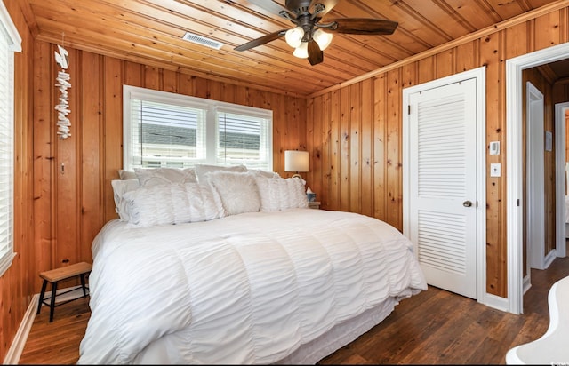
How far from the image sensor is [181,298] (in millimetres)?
1189

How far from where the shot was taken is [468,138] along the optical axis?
262cm

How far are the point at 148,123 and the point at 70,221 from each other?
125cm

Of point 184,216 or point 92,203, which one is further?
point 92,203

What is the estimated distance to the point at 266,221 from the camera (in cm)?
224

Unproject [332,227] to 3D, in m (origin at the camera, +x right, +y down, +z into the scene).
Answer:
(0.34, 0.32, 2.02)

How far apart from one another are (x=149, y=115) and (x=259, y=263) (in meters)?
2.49

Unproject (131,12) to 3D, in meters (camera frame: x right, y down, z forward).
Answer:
(-1.19, -1.32, 2.18)

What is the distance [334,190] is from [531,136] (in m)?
2.45

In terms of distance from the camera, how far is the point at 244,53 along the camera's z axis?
9.68ft

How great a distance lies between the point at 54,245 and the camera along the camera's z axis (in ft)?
8.61

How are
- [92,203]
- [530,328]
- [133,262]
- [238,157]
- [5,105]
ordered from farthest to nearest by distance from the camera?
1. [238,157]
2. [92,203]
3. [530,328]
4. [5,105]
5. [133,262]

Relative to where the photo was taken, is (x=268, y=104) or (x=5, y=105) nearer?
(x=5, y=105)

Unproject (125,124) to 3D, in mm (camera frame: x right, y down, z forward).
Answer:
(-1694, -622, 2996)

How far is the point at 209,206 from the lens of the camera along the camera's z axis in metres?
2.48

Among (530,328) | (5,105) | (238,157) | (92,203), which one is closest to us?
(5,105)

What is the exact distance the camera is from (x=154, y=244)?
5.05ft

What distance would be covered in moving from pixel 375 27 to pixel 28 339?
3.16 m

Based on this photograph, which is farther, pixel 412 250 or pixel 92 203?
pixel 92 203

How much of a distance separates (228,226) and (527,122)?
3061 mm

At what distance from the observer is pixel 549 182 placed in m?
3.78

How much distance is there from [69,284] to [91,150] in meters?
1.32

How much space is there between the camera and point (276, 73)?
3.51 meters
